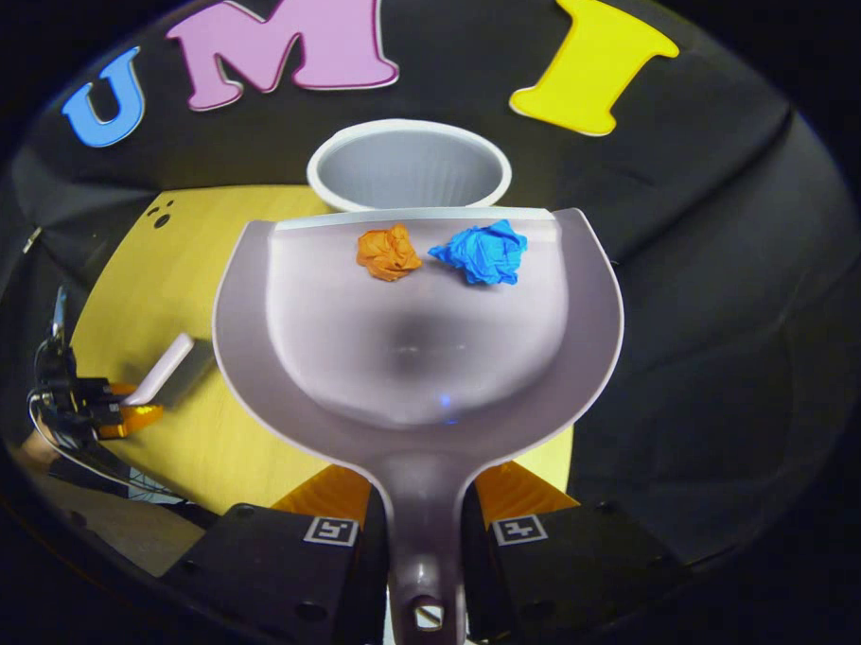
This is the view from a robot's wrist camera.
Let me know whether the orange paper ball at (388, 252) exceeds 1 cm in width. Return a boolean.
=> True
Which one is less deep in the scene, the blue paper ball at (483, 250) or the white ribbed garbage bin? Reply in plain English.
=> Pretty sure it's the blue paper ball.
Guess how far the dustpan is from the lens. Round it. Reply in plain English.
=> It's 17 cm away.
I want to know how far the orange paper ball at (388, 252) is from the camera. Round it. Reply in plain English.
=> The depth is 17 cm.
